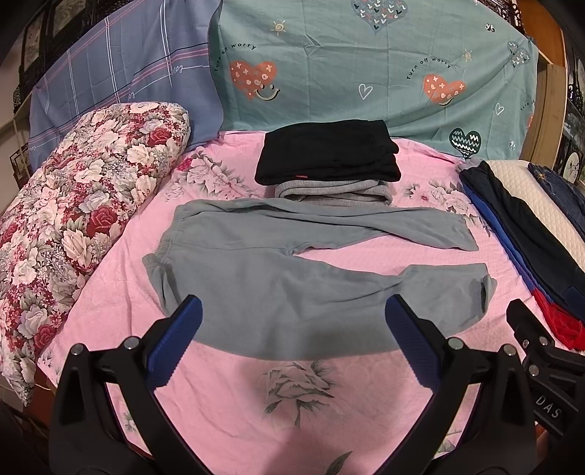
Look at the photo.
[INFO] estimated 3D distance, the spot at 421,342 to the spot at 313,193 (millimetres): 363
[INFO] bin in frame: False.
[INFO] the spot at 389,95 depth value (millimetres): 540
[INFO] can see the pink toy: False.
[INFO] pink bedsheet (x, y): 256,395
